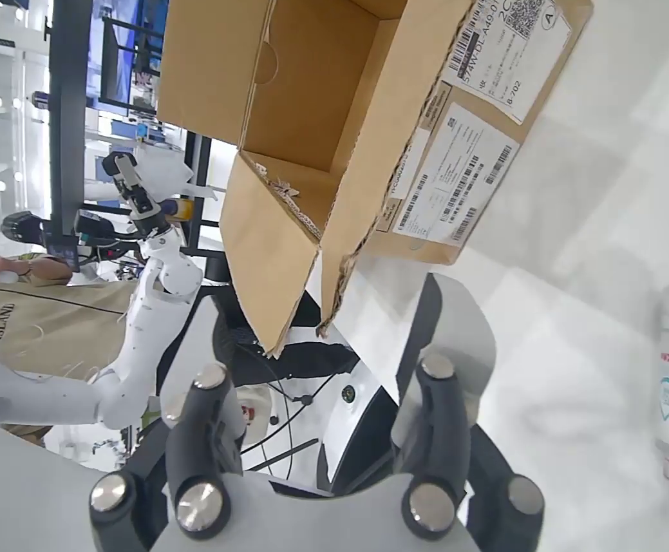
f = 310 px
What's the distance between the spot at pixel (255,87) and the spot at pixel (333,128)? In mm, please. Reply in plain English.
Roughly 130mm.
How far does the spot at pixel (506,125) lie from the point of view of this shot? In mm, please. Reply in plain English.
The spot at pixel (506,125) sits about 258mm away.
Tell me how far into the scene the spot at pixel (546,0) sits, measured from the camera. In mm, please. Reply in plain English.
209mm from the camera.
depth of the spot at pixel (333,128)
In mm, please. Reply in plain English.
500mm.
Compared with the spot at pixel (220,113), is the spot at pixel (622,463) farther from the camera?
no
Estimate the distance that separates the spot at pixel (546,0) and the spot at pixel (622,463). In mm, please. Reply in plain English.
Roughly 321mm in a straight line.
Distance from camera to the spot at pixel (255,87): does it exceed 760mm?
no
